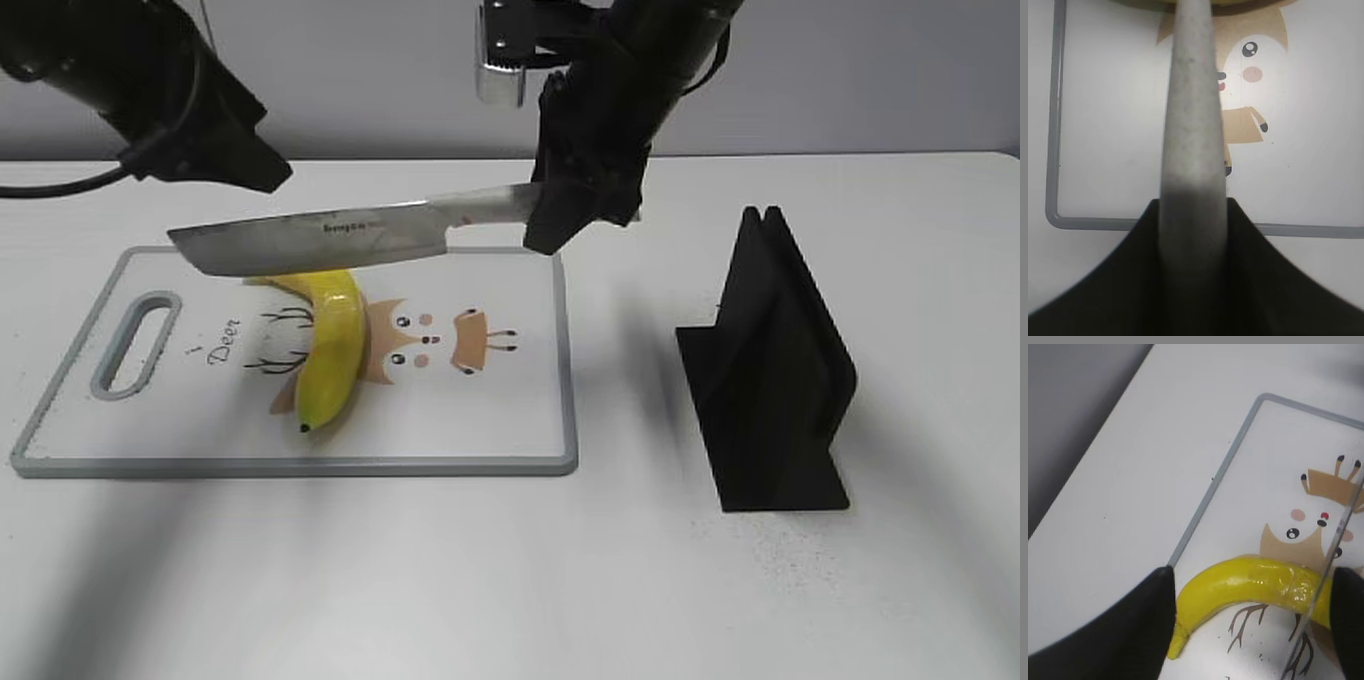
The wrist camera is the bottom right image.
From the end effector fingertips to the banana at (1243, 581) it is 14.0 cm.
